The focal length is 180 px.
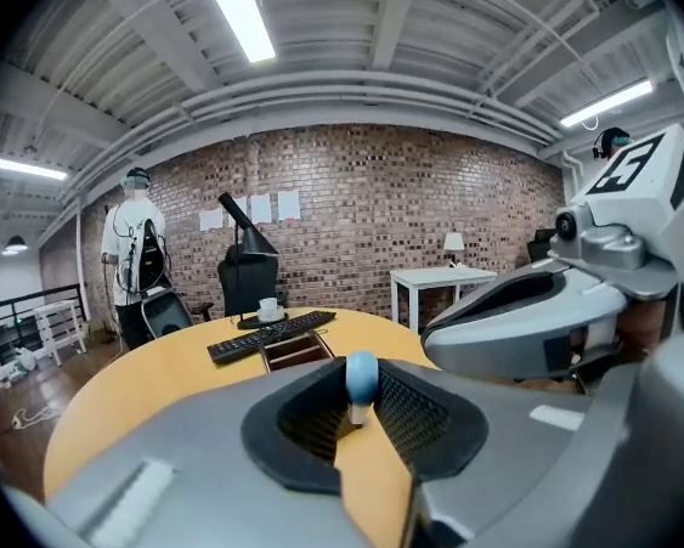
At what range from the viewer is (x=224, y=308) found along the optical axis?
1.881 metres

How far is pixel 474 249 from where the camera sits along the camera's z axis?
6.110 ft

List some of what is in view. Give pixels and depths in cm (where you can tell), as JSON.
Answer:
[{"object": "utility knife", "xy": [362, 373], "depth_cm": 10.2}, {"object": "box", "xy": [292, 352]}]

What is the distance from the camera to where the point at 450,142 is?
169.0cm

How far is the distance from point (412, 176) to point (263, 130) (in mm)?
1721

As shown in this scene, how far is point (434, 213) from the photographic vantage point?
1.800 meters

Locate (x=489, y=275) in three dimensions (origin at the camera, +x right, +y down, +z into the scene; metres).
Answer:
(1.188, 0.015, 1.226)

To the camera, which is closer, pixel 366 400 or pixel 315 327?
pixel 366 400

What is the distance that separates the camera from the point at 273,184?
1.721 metres

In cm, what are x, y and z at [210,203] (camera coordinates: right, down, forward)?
(-145.1, -76.0, 172.8)

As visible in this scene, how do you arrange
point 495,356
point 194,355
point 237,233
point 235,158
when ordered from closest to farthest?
1. point 495,356
2. point 194,355
3. point 237,233
4. point 235,158

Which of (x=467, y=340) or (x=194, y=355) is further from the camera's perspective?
(x=194, y=355)

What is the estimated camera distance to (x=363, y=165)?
5.649ft

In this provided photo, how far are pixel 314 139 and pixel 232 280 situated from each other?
1.610m

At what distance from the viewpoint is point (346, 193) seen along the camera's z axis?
5.761 feet

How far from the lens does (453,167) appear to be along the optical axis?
1730 mm

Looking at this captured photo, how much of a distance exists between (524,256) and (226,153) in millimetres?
4033

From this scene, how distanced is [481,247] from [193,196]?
3.449 meters
